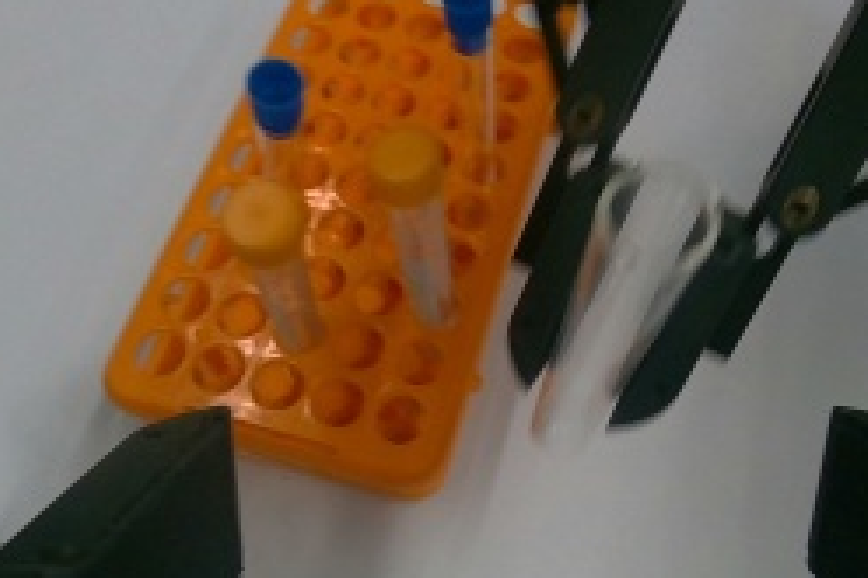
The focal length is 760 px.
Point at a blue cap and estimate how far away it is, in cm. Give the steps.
Pixel: (274, 82)
Opposite edges: (276, 61), (276, 134)
Size in the image = 134 - 61 = 73 px
True size ≈ 2.0 cm
Distance from the camera = focal length × true size / size in the image = 760 × 2.0 / 73 = 20.8 cm
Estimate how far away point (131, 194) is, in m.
0.352
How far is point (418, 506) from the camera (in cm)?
30.0
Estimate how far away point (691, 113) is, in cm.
37.9
